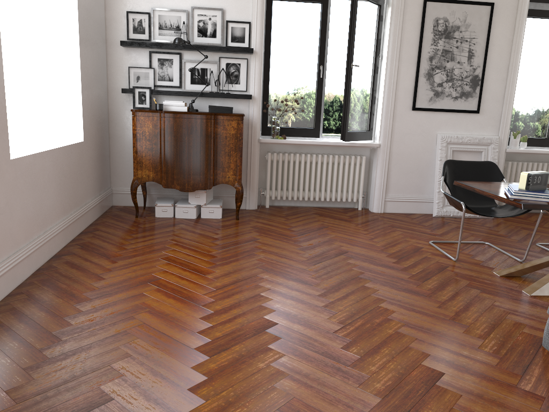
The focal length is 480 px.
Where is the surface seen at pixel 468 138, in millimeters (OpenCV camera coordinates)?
(2492, -999, 6112)

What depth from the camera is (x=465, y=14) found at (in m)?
5.81

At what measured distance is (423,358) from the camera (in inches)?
103

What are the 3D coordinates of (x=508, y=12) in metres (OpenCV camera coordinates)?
(2.88, -2.52, 5.86)

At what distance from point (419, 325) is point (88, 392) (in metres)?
1.96

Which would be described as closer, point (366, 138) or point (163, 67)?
point (163, 67)

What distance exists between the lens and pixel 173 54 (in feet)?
18.4

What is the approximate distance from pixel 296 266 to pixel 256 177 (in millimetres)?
2274

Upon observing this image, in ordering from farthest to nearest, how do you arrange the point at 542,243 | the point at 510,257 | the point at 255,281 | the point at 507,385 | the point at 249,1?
the point at 249,1 → the point at 542,243 → the point at 510,257 → the point at 255,281 → the point at 507,385

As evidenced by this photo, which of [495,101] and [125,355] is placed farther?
[495,101]

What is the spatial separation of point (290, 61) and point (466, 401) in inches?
189

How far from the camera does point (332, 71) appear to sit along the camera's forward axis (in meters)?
9.09

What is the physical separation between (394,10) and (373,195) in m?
2.26

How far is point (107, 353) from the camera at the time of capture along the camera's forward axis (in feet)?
8.23

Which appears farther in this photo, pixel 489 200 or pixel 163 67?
pixel 163 67

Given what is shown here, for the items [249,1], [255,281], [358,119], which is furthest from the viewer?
[358,119]

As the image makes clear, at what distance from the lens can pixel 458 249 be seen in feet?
14.0

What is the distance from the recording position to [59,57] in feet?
15.1

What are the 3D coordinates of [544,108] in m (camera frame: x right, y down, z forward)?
(3.67, -1.47, 6.47)

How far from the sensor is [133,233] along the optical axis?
4.77m

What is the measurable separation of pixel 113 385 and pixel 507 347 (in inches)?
86.0

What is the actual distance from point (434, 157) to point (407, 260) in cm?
238

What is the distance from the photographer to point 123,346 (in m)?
2.58
